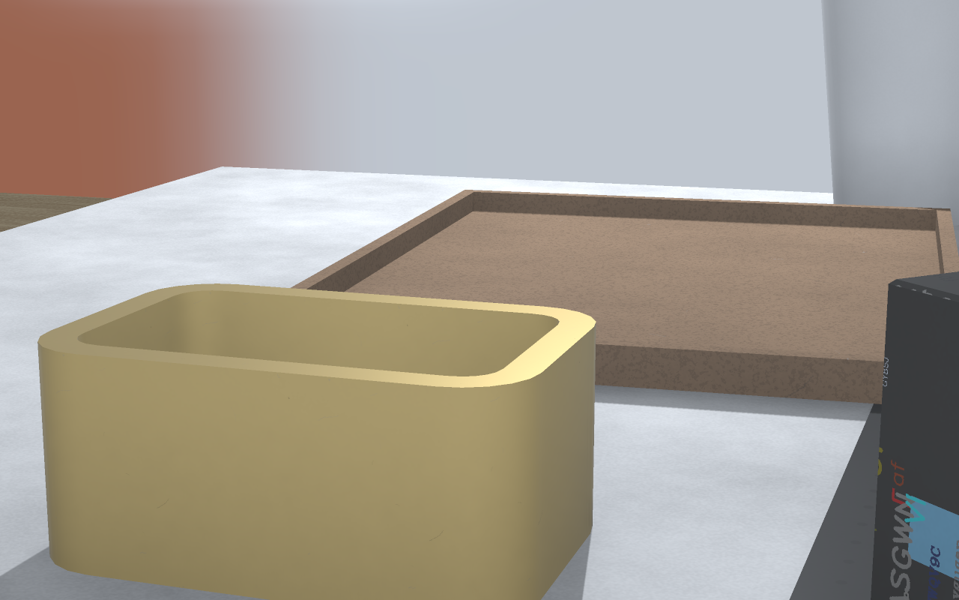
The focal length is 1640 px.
**Question:** What's the extra depth of the spot at (526, 320) beyond the spot at (932, 379), in cm? Reply in plain English.
**Answer:** The distance from the camera to the spot at (526, 320) minus the distance to the spot at (932, 379) comes out to 8.2 cm.

**Question:** I'd like to know the distance between the spot at (526, 320) and the tray @ (320, 443). [cm] Reply in plain English.
**Answer:** A string stretched from the spot at (526, 320) to the tray @ (320, 443) would measure 6.2 cm.

**Question:** Check: the spot at (831, 106) nearer than 30 cm to camera? True or false?
**Answer:** false

**Question:** Depth estimate for the spot at (398, 272), please. [cm] Reply in plain English.
**Answer:** The z-distance from the camera to the spot at (398, 272) is 55.7 cm.

**Question:** Estimate the camera's range to the tray @ (320, 443). [cm] Reply in plain English.
**Answer:** The picture puts the tray @ (320, 443) at a depth of 28.3 cm.

**Question:** Distance of the spot at (314, 373) from the lens, in cm? Reply in plain English.
**Answer:** The z-distance from the camera to the spot at (314, 373) is 28.2 cm.

**Question:** How far is the spot at (314, 373) to the spot at (150, 271), in cm? Reply in plain English.
**Answer:** A straight line from the spot at (314, 373) to the spot at (150, 271) would be 31.4 cm long.

**Question:** Distance of the spot at (411, 280) from the lens, in cm? Reply in plain English.
**Answer:** Along the camera's viewing axis, the spot at (411, 280) is 54.3 cm out.

